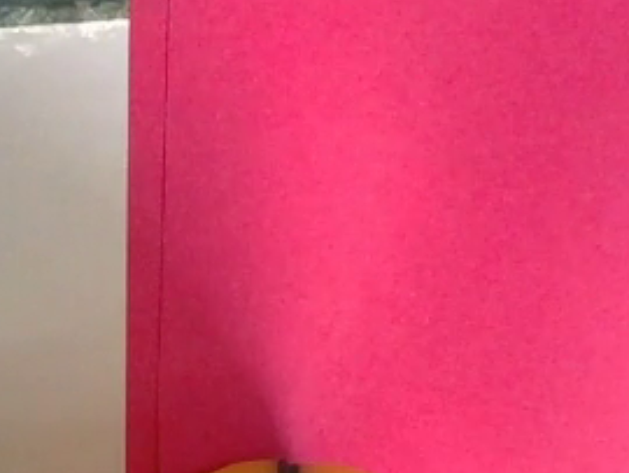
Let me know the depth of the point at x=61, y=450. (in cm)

approximately 7.8 centimetres

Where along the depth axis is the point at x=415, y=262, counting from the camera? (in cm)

approximately 9.8 centimetres

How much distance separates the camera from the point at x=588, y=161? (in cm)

approximately 10.4 centimetres

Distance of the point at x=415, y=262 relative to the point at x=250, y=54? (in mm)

approximately 30 millimetres

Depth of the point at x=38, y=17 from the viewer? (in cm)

approximately 6.7 centimetres

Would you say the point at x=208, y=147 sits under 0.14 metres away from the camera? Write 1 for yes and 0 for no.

1

